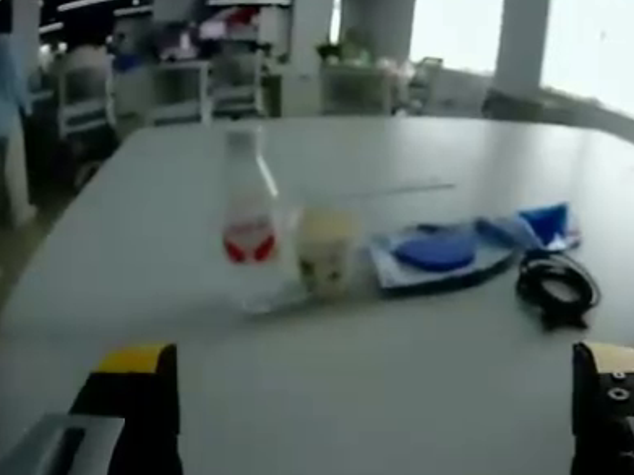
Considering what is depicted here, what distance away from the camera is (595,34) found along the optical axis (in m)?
1.561

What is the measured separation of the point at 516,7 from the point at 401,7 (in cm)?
227.1

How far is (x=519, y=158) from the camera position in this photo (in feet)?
2.665

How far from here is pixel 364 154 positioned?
0.764 metres

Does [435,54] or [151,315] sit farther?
[435,54]

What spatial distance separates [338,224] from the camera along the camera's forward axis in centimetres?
33.4

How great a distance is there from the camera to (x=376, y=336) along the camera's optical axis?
0.306 metres

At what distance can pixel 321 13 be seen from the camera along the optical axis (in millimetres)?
4710

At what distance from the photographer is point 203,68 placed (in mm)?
2048

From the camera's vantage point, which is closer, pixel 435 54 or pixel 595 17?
pixel 595 17

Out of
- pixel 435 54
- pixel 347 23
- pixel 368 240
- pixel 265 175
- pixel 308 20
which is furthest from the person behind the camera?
pixel 347 23

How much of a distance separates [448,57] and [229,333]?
4011 mm

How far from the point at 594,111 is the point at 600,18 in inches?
29.54

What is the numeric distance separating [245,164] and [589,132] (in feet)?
6.290

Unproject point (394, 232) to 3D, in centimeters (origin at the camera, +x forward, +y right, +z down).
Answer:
(45.8, 10.5, -0.6)

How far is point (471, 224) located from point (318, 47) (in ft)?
11.720

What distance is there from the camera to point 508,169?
71.8 cm

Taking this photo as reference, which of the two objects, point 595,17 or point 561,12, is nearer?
point 595,17

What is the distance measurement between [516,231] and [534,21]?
291.7 centimetres

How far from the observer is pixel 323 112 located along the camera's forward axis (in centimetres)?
202.5

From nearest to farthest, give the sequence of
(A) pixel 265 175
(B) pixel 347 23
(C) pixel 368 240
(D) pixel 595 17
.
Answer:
(A) pixel 265 175 → (C) pixel 368 240 → (D) pixel 595 17 → (B) pixel 347 23

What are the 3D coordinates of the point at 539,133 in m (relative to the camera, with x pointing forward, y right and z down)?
(1.130, 0.887, -0.408)

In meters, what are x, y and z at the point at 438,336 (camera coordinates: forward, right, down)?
(0.302, 0.111, 0.096)
